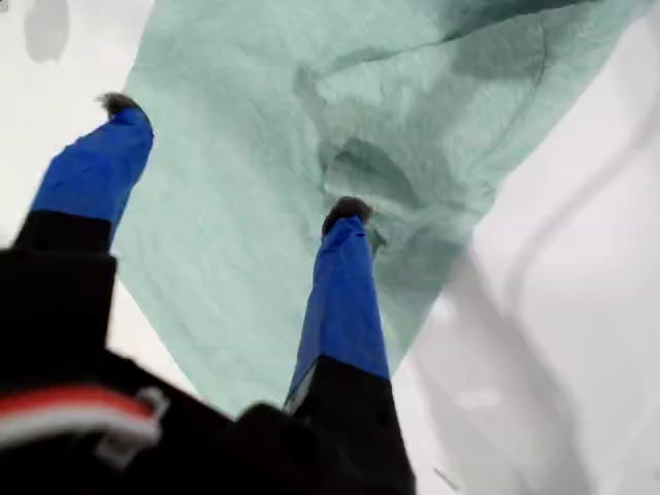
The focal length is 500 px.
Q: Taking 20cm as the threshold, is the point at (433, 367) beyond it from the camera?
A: Yes
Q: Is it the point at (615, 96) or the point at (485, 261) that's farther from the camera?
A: The point at (485, 261)
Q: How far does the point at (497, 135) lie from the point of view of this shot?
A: Approximately 21.5cm
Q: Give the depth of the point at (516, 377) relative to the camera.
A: Approximately 24.8cm
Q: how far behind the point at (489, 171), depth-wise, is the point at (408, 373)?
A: Approximately 5.1cm
